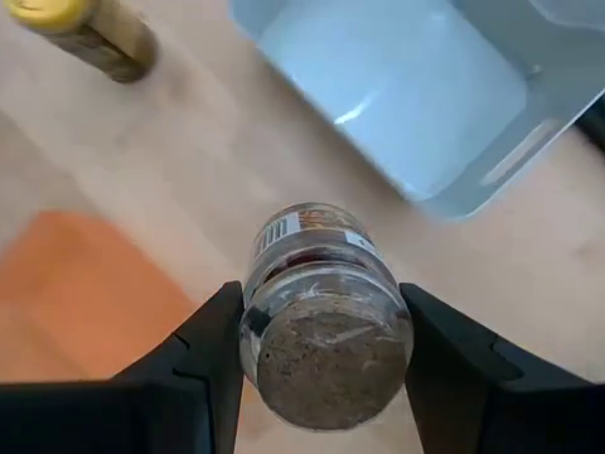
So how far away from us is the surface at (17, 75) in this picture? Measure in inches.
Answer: Roughly 12.3 in from the viewpoint.
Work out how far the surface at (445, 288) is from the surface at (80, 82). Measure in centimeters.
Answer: It comes to 32.4 cm.
